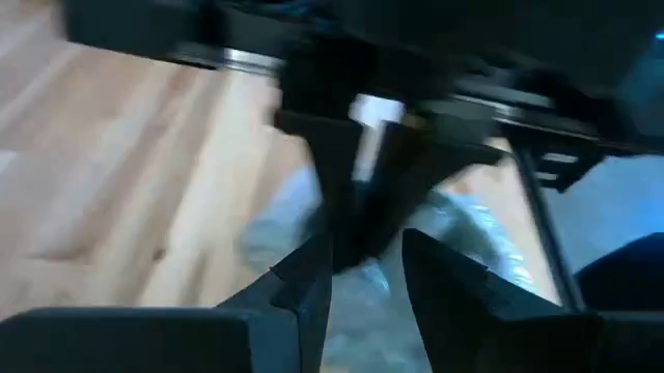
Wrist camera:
For the spot at pixel column 25, row 265 and the spot at pixel column 360, row 200, which is farther from the camera?
=> It's the spot at pixel column 25, row 265.
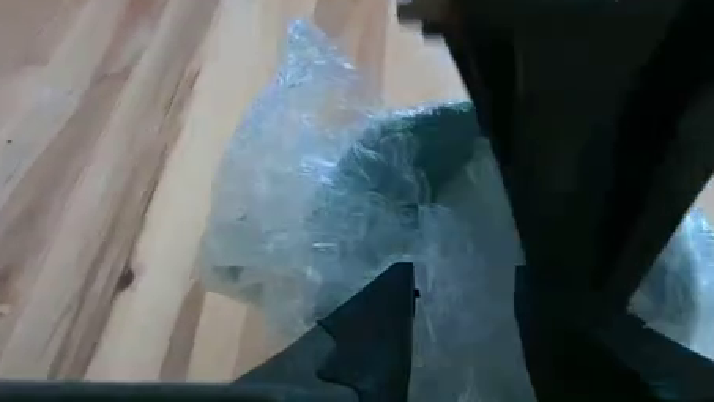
For the spot at pixel column 90, row 238 and the spot at pixel column 465, row 19, which is farther from the camera?
=> It's the spot at pixel column 90, row 238.
